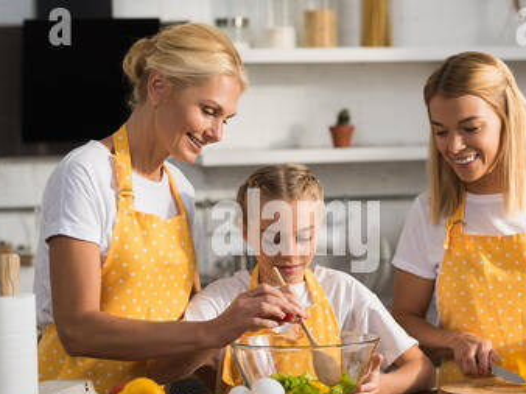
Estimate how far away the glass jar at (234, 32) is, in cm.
383.8
